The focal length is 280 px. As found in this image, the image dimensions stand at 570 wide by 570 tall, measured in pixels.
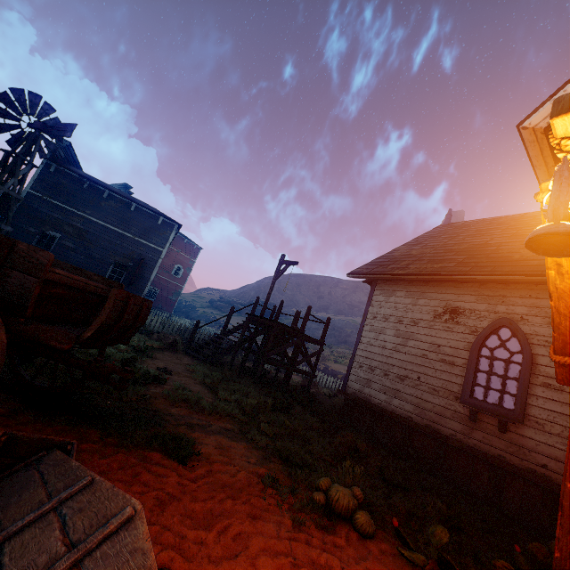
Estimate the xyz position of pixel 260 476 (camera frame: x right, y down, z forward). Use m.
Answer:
(-0.31, 2.41, 3.59)

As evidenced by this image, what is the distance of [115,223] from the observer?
18.2 m

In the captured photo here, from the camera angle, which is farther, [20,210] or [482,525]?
[20,210]

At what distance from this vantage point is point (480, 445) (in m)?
6.23

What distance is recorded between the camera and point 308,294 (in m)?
77.7

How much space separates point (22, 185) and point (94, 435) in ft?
47.2

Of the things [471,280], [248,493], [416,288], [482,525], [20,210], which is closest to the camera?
[248,493]

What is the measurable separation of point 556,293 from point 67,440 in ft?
11.9

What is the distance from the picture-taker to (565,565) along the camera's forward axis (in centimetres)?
168

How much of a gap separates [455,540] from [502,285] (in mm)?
5844

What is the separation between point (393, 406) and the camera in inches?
313

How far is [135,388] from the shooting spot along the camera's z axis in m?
4.69

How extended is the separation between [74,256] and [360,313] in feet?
200

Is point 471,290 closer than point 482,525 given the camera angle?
No

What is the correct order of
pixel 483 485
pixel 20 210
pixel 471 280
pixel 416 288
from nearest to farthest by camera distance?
1. pixel 483 485
2. pixel 471 280
3. pixel 416 288
4. pixel 20 210

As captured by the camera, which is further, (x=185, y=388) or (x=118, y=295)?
(x=185, y=388)

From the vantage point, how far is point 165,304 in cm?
3812

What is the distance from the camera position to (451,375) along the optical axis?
23.6 ft

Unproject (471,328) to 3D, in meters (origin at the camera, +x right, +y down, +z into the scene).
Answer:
(4.77, 1.10, 7.29)

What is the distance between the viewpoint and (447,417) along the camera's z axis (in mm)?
6883

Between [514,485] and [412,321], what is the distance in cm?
412

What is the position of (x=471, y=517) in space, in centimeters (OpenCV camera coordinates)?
(296, 369, 453)

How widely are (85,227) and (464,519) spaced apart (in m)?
21.2
